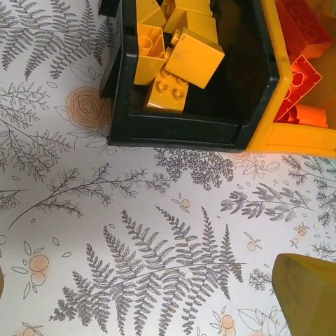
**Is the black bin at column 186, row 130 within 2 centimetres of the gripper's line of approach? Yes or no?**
no

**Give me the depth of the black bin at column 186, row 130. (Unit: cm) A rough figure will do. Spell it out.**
twenty centimetres

